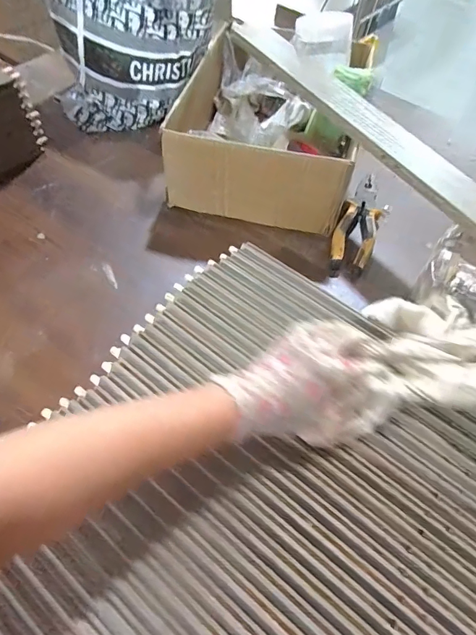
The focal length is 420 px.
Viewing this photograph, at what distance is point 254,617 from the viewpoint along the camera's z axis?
32.5 cm

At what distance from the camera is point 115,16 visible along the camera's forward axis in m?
0.584

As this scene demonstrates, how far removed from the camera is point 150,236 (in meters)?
0.587

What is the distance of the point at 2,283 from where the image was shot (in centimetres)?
52.3

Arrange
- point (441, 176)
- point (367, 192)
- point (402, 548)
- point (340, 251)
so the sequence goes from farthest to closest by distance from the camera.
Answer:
1. point (367, 192)
2. point (340, 251)
3. point (441, 176)
4. point (402, 548)

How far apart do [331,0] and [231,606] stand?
64.77 inches

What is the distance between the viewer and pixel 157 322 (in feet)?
1.494

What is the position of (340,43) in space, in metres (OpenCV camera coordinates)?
(0.152, -0.408, 0.627)

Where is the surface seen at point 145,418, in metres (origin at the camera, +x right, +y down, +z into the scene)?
(-0.067, 0.073, 0.305)

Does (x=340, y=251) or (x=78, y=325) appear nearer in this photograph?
(x=78, y=325)

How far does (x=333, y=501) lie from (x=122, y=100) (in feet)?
2.129

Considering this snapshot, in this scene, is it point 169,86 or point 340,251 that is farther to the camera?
point 169,86

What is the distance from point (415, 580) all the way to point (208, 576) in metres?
0.166

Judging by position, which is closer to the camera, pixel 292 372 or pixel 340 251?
pixel 292 372

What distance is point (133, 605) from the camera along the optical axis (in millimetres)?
323

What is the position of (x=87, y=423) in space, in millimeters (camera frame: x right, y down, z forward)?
(-102, 71, 285)

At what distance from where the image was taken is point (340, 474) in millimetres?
376

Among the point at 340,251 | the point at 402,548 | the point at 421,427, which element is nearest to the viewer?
the point at 402,548

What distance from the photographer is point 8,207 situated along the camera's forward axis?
1.970ft

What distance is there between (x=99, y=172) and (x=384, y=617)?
0.645m

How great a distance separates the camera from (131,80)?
0.648 metres

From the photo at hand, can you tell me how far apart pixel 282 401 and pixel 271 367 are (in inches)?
1.43

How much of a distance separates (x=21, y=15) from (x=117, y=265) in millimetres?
1020
